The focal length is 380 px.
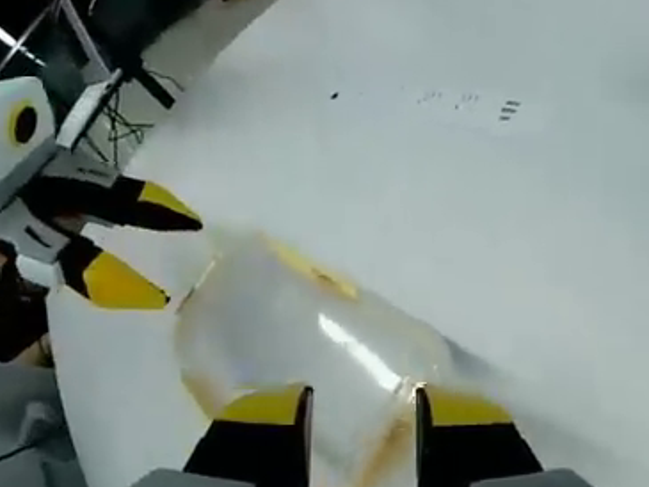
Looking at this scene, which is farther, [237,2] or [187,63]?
[237,2]

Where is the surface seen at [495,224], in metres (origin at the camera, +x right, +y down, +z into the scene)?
(0.120, -0.012, 0.247)

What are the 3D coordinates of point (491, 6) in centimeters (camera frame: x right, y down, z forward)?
(20.6, -30.0, 37.1)

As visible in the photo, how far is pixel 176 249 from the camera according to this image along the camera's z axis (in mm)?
443

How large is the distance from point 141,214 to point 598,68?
40.8 cm

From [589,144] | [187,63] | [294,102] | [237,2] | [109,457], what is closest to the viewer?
[589,144]

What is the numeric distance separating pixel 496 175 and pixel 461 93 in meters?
0.111

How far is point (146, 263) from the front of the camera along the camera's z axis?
0.470 m

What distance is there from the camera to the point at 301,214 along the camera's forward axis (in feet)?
1.162

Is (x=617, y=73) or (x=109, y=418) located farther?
(x=109, y=418)

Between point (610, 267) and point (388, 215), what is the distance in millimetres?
175

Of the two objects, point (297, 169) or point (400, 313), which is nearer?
point (400, 313)

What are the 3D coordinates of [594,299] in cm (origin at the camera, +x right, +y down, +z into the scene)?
(16.4, 3.7, 18.5)

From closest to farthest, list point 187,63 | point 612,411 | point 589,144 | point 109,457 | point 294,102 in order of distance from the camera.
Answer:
1. point 612,411
2. point 589,144
3. point 109,457
4. point 294,102
5. point 187,63

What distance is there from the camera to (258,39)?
692 mm

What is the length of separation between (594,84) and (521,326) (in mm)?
229

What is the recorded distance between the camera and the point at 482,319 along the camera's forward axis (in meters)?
0.221

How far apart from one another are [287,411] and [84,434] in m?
0.479

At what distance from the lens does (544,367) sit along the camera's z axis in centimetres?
18.6

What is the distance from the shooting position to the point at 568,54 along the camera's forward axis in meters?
0.277

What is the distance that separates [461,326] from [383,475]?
0.362ft

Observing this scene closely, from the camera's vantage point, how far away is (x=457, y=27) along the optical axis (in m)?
0.380

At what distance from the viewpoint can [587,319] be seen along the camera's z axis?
18.3 cm
